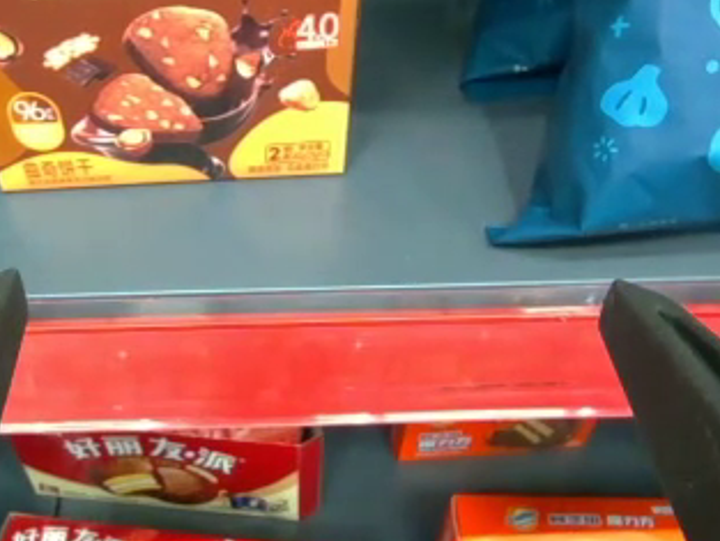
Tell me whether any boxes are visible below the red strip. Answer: Yes, there are.
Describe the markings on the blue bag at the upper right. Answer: Light blue nut-like shapes and small starbursts.
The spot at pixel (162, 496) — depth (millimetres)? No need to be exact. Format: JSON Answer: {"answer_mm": 599}
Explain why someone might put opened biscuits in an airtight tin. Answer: An airtight tin keeps out moisture, so the biscuits stay crisp for longer.
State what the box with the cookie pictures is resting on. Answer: The box with the cookie pictures is resting on the grey upper shelf.
